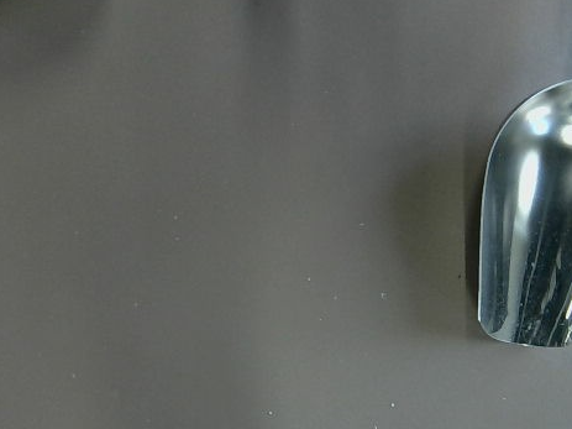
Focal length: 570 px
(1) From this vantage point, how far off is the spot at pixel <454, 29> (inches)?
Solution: 12.8 in
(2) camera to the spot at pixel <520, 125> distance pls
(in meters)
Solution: 0.291 m
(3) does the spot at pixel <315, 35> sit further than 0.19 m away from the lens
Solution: yes
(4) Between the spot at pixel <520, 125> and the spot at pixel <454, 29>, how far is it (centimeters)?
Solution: 7.4 cm
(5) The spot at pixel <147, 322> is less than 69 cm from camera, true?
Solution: yes
